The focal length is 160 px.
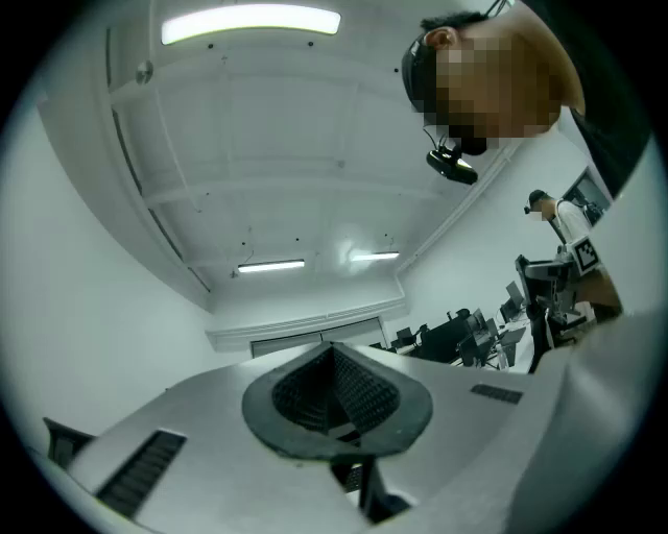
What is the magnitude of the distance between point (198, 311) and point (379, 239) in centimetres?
452.4

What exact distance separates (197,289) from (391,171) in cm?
472.9

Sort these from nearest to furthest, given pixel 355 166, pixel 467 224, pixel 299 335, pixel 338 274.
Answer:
pixel 355 166 → pixel 467 224 → pixel 299 335 → pixel 338 274

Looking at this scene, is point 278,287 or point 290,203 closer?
point 290,203

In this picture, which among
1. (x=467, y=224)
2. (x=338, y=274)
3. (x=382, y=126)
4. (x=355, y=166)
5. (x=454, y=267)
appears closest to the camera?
(x=382, y=126)

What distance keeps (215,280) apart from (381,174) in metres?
4.441

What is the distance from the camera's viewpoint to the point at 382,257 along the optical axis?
3444 millimetres

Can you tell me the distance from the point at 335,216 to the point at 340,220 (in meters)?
0.172

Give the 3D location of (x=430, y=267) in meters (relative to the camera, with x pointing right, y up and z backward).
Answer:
(2.633, -0.046, -3.862)

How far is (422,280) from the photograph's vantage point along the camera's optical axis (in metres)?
4.143

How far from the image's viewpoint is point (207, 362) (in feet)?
8.166

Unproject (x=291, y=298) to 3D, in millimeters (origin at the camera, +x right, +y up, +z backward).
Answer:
(-1084, -867, -3998)

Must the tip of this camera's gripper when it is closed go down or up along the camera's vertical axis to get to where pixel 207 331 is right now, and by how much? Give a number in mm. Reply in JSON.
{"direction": "down", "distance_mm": 1387}

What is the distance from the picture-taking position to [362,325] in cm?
447.0

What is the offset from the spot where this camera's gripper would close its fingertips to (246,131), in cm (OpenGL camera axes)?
(-104.3, 166.6, -129.4)

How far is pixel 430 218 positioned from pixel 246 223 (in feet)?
14.102

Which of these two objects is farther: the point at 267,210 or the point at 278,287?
the point at 278,287

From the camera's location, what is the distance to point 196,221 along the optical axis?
212.6 centimetres

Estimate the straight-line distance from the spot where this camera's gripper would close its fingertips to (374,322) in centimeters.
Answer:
495.3

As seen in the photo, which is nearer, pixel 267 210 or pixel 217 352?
pixel 267 210

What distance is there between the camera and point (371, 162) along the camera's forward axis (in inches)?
86.05

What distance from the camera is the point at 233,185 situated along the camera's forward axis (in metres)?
1.760

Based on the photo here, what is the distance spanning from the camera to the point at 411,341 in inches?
74.71

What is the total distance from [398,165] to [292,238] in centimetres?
240.1

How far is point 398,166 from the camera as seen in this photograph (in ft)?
7.629

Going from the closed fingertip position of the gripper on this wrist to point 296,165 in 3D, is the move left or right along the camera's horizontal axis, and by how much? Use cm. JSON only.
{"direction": "left", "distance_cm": 51.8}

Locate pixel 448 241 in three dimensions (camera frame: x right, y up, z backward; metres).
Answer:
(2.819, 0.599, -3.333)
